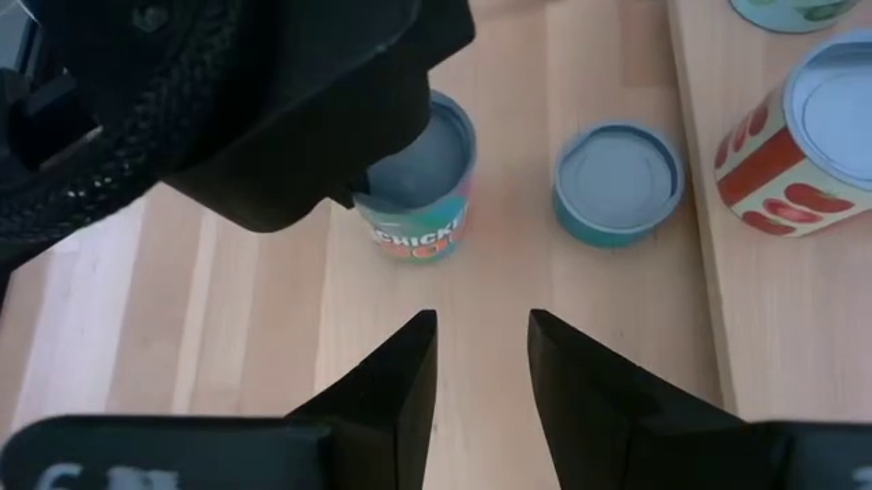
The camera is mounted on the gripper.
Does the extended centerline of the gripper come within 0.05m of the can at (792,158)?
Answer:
Nope.
